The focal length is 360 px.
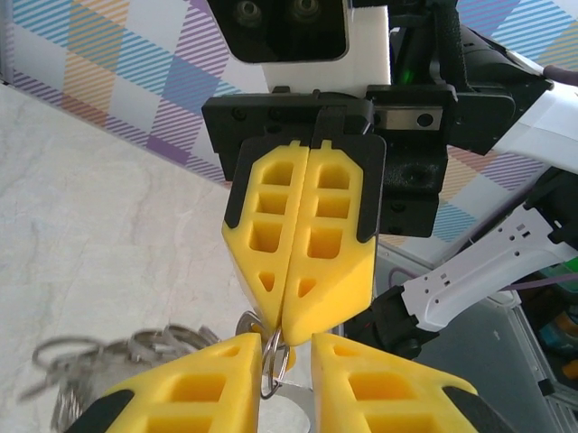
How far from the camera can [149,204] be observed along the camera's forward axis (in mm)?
579

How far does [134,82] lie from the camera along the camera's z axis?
0.65 m

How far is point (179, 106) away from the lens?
677 mm

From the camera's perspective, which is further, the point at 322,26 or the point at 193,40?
the point at 193,40

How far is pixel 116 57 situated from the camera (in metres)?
0.63

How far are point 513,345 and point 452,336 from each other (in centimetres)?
20.6

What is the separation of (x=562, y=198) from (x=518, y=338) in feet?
2.02

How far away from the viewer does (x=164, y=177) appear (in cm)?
63.7

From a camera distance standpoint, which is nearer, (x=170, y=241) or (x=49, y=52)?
(x=170, y=241)

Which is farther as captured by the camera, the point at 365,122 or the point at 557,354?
the point at 557,354

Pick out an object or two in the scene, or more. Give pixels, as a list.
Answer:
- pinched ring (273, 362)

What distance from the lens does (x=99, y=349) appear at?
1.319ft

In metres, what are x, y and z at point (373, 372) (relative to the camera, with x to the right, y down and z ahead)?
(0.018, 0.031, 0.071)

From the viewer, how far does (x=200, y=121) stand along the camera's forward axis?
69.1cm

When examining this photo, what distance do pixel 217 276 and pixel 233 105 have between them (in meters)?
0.43

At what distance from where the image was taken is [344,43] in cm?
11.9

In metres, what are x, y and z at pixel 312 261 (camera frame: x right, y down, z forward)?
(0.008, 0.013, 0.106)

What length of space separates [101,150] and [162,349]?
14.53 inches
